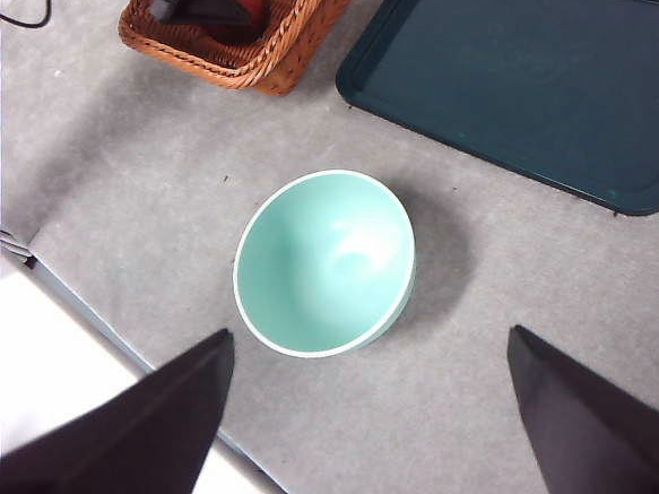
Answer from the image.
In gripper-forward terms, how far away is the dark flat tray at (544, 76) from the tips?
about 0.273 m
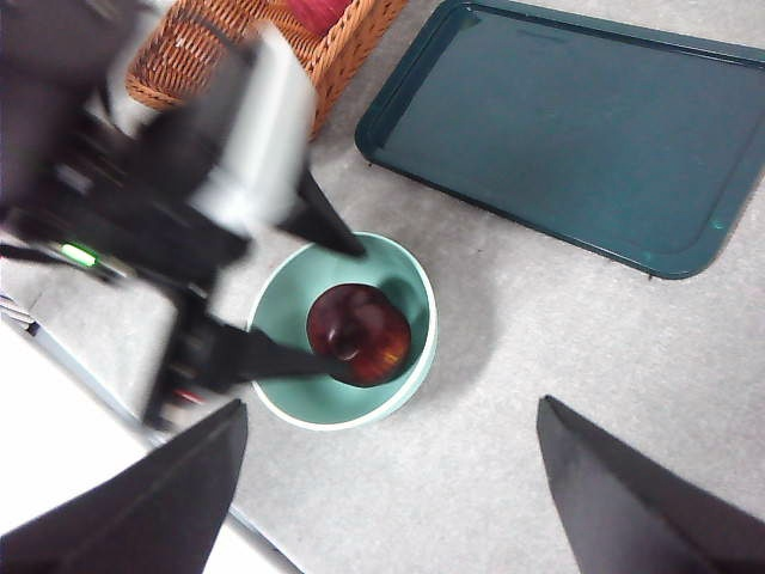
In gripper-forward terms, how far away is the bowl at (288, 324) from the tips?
about 0.219 m
